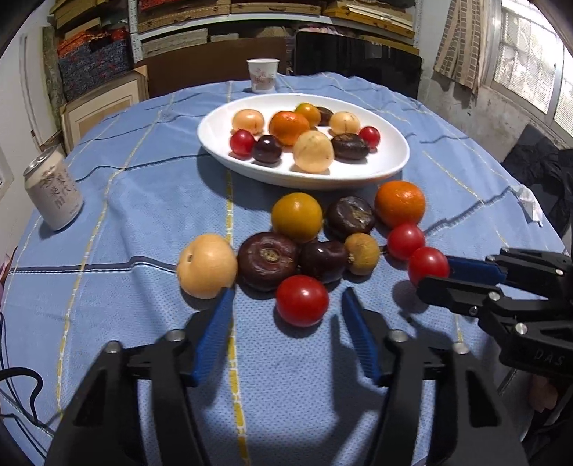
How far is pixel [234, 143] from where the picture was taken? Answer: 219 mm.
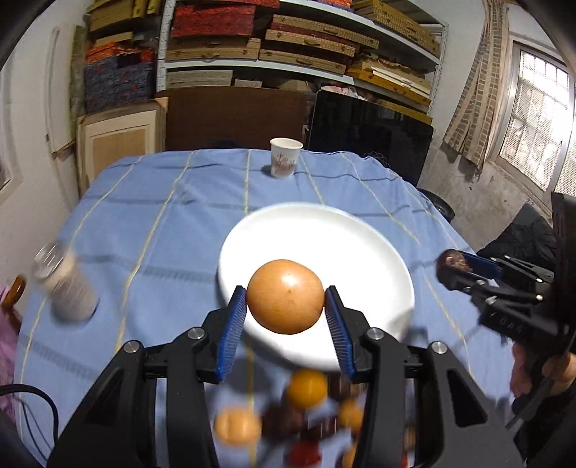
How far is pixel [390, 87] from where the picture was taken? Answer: 1098 mm.
